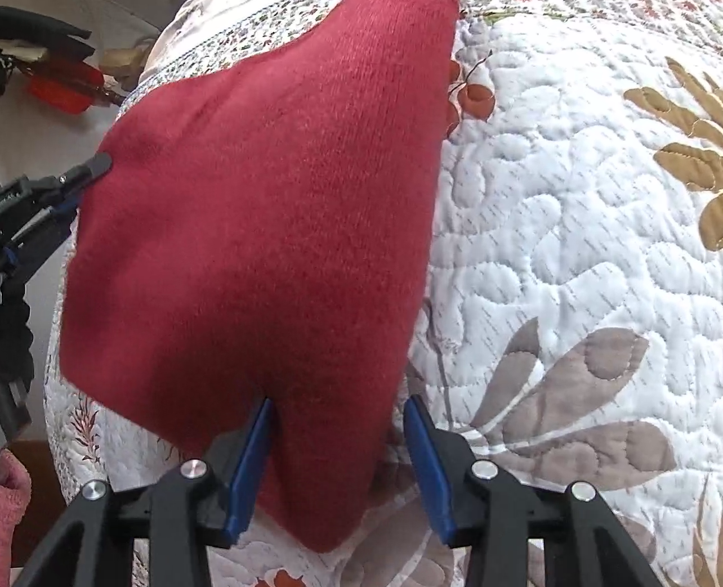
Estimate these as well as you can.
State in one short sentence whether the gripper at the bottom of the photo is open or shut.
The gripper at the bottom is open.
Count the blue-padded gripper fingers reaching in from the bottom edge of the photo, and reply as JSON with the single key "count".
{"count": 2}
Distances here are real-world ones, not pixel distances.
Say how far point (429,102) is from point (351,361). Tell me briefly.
They're about 107 mm apart.
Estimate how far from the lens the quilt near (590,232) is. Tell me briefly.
The quilt near (590,232) sits about 112 mm away.
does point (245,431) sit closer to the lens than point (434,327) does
yes
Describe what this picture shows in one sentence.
A piece of red knitted fabric lies on a white quilted bedspread with a leaf and flower pattern, with black and blue gripper fingers reaching in from the bottom and another black gripper at the left touching the fabric.
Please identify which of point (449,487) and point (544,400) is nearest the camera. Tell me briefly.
The nearer one is point (449,487).
